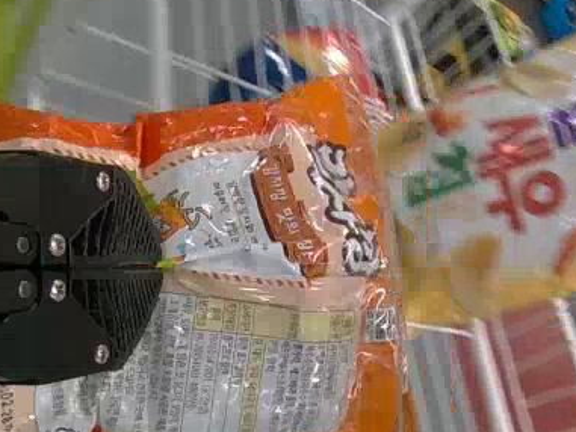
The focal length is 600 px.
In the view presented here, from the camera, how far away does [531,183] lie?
358mm

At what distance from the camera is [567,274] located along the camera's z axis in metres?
0.343

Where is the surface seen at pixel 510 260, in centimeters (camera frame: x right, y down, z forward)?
(13.9, 2.8, 35.9)

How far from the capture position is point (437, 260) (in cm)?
38.4

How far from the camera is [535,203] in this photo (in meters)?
0.354

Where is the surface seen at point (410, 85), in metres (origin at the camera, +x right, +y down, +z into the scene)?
(0.117, -0.124, 0.568)

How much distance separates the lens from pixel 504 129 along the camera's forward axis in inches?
15.00

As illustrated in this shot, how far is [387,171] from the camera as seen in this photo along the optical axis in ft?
1.432

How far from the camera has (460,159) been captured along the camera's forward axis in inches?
15.46

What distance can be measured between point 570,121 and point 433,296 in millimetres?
141

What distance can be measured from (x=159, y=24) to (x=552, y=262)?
0.283m

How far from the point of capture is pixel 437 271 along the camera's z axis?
384 mm

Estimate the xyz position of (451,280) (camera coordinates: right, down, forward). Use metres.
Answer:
(0.106, 0.042, 0.378)

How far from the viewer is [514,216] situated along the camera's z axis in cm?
35.9
